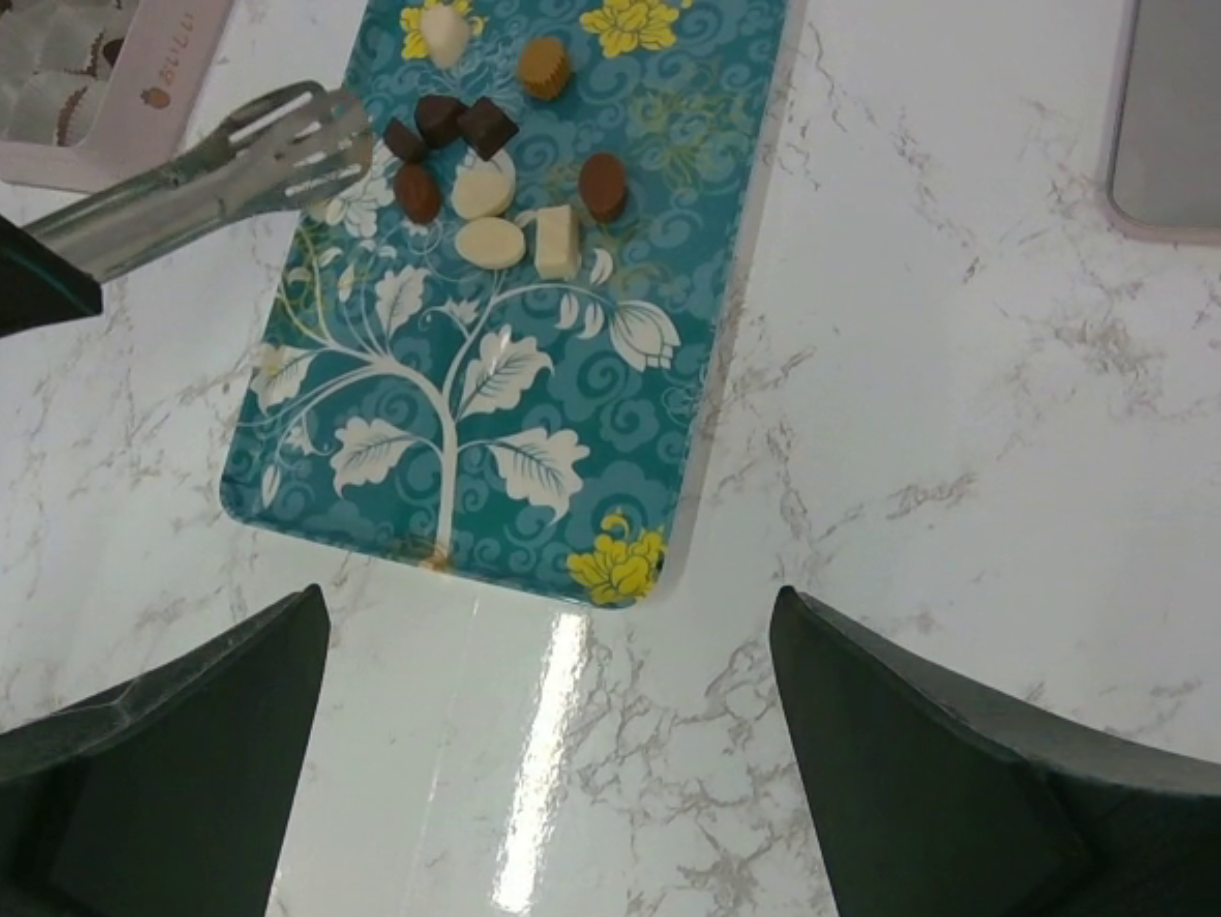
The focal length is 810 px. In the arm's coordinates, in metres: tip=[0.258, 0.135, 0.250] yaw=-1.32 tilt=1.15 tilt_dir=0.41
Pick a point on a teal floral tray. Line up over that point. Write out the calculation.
Teal floral tray: at (460, 419)
Going straight down, the gripper lands at: (729, 671)
Gap right in the picture ≈ -0.132 m
Gap up in the picture ≈ 0.136 m
Picture right, in the arm's axes = (cos(yaw), sin(yaw)) = (cos(-1.32), sin(-1.32)) = (0.248, -0.969)
Picture up, in the arm's axes = (-sin(yaw), cos(yaw)) = (0.969, 0.248)
Move = gap right · picture right + gap up · picture up = -0.132 · (0.248, -0.969) + 0.136 · (0.969, 0.248) = (0.099, 0.162) m
Goal = tip + move = (0.258, 0.135) + (0.099, 0.162) = (0.357, 0.297) m
Length of the move = √(0.099² + 0.162²) = 0.190 m
Already lined up (within 0.02 m)? 0.190 ≥ 0.02, so no
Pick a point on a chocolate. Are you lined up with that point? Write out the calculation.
Chocolate: at (487, 129)
Going straight down, the gripper lands at: (729, 671)
Gap right in the picture ≈ -0.110 m
Gap up in the picture ≈ 0.300 m
Picture right, in the arm's axes = (cos(yaw), sin(yaw)) = (cos(-1.32), sin(-1.32)) = (0.248, -0.969)
Picture up, in the arm's axes = (-sin(yaw), cos(yaw)) = (0.969, 0.248)
Move = gap right · picture right + gap up · picture up = -0.110 · (0.248, -0.969) + 0.300 · (0.969, 0.248) = (0.263, 0.181) m
Goal = tip + move = (0.258, 0.135) + (0.263, 0.181) = (0.521, 0.316) m
Length of the move = √(0.263² + 0.181²) = 0.319 m
Lined up (within 0.02 m)? 0.319 ≥ 0.02, so no
